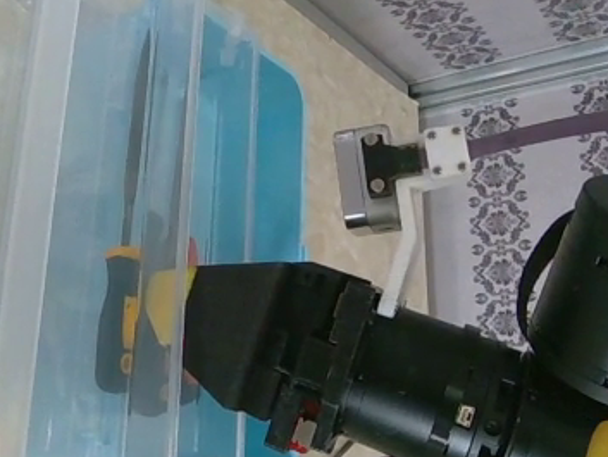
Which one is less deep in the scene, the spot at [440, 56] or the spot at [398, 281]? The spot at [398, 281].
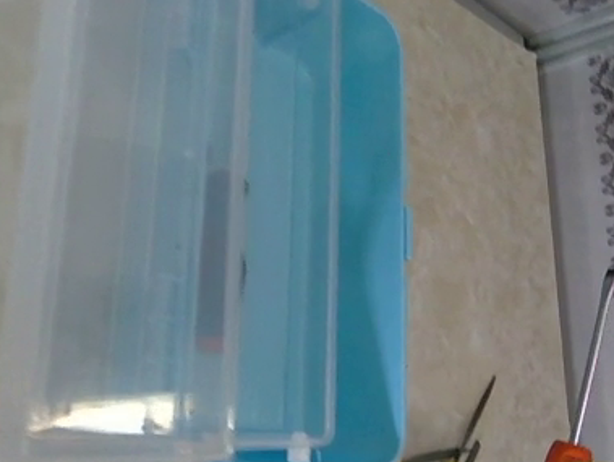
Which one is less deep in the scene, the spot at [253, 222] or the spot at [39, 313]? The spot at [39, 313].
